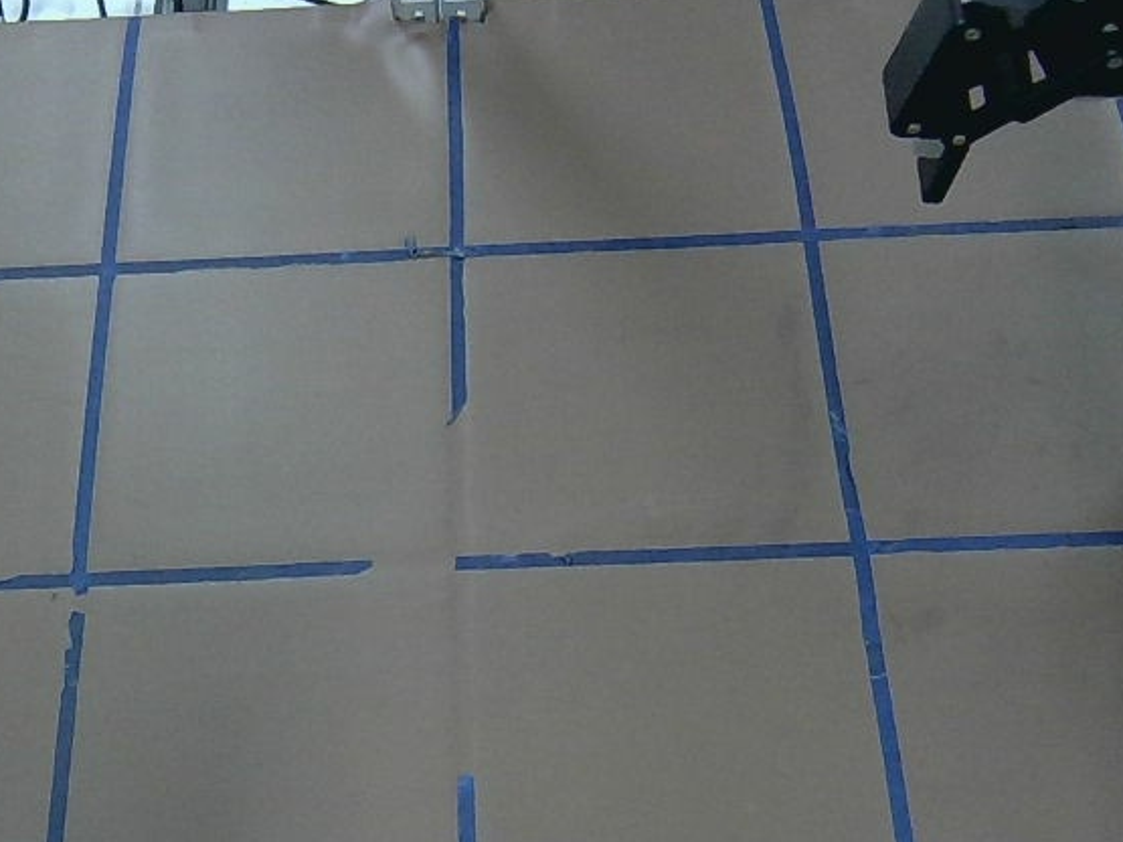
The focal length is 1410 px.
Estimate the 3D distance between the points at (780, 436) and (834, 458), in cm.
3.7
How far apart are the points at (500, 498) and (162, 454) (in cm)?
22.5
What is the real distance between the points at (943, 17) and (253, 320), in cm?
57.7
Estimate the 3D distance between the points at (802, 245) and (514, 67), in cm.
25.7
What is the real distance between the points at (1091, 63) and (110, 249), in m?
0.70
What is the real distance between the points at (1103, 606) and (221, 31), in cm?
75.5
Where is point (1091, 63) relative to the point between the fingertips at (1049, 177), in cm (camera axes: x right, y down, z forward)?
-2.4, -1.2, -8.7
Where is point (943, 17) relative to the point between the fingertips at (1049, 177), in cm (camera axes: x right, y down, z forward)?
-7.2, -2.8, -8.5
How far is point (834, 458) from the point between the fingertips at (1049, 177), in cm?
35.6
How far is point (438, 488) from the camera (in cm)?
90.6
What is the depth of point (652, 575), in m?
0.87
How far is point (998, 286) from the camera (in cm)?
94.5
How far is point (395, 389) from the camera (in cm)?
94.2
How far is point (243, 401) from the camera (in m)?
0.94
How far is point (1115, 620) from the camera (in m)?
0.84
